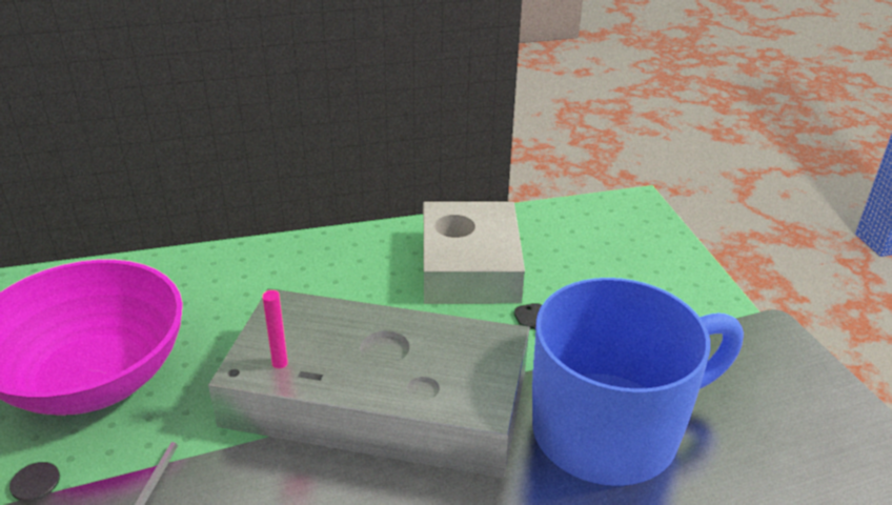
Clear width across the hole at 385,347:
1.0 in
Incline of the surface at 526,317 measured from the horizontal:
0°
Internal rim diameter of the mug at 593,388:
3.0 in
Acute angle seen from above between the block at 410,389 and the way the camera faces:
79°
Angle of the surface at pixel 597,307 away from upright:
1°
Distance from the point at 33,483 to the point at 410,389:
7.2 in
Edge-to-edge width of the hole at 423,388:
0.6 in
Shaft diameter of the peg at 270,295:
0.3 in
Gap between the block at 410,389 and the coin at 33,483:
3.0 in
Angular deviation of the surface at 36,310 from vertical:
30°
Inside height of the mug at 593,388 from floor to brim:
2.5 in
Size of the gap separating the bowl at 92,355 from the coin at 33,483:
0.9 in
